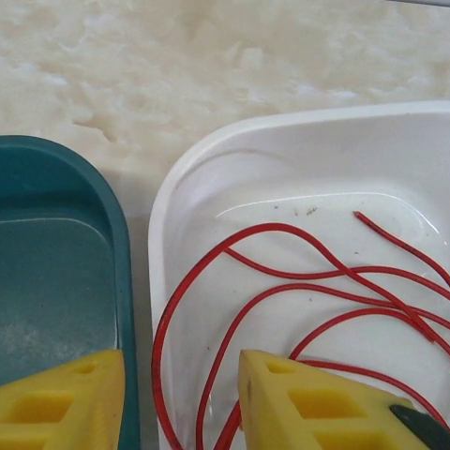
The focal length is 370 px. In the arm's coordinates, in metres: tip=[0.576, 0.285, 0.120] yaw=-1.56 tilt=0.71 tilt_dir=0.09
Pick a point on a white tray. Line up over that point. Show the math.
White tray: at (398, 163)
Spot straight below the gripper: (192, 347)
Gap right in the picture ≈ 0.101 m
Gap up in the picture ≈ 0.084 m
Picture right, in the arm's axes = (cos(yaw), sin(yaw)) = (cos(-1.56), sin(-1.56)) = (0.011, -1.000)
Picture up, in the arm's axes = (-sin(yaw), cos(yaw)) = (1.000, 0.011)
Move = gap right * picture right + gap up * picture up = 0.101 * (0.011, -1.000) + 0.084 * (1.000, 0.011) = (0.085, -0.100) m
Target = tip + move = (0.576, 0.285) + (0.085, -0.100) = (0.661, 0.185) m
Distance to move = sqrt(0.085^2 + (-0.100)^2) = 0.131 m
Lined up already (within 0.02 m)? 0.131 >= 0.02, so no
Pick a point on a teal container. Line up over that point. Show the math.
Teal container: at (5, 276)
Spot straight below the gripper: (192, 347)
Gap right in the picture ≈ -0.102 m
Gap up in the picture ≈ 0.037 m
Picture right, in the arm's axes = (cos(yaw), sin(yaw)) = (cos(-1.56), sin(-1.56)) = (0.011, -1.000)
Picture up, in the arm's axes = (-sin(yaw), cos(yaw)) = (1.000, 0.011)
Move = gap right * picture right + gap up * picture up = -0.102 * (0.011, -1.000) + 0.037 * (1.000, 0.011) = (0.036, 0.102) m
Target = tip + move = (0.576, 0.285) + (0.036, 0.102) = (0.612, 0.387) m
Distance to move = sqrt(0.036^2 + 0.102^2) = 0.108 m
Lined up already (within 0.02 m)? 0.108 >= 0.02, so no
